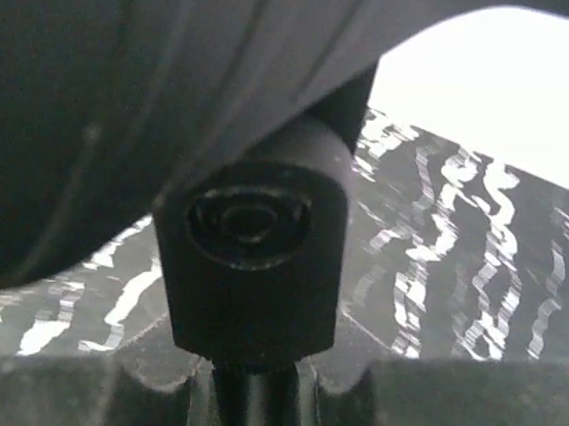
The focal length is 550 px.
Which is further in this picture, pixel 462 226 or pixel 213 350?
pixel 462 226

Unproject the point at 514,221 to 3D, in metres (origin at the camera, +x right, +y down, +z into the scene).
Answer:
(0.204, 0.007, 0.491)

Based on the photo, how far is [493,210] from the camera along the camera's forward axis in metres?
0.495

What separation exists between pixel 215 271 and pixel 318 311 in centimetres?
1.5

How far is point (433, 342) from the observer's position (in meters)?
0.409

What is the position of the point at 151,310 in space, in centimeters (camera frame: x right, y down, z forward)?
(-9.5, 6.9, 39.0)

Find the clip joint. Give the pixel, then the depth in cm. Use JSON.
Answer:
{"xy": [253, 257], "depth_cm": 6.4}

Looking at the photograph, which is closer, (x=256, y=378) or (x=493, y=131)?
(x=256, y=378)

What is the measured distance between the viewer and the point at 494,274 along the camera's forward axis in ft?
1.489

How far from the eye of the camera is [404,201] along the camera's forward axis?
1.591 feet

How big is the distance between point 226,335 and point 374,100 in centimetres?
50.6

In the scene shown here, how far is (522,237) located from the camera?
1.576 feet

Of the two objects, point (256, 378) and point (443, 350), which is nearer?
point (256, 378)

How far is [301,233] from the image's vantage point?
0.062 m

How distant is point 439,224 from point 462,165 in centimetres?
8.0

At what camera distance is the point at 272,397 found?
8.4cm

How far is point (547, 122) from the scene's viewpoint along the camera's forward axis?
0.495m
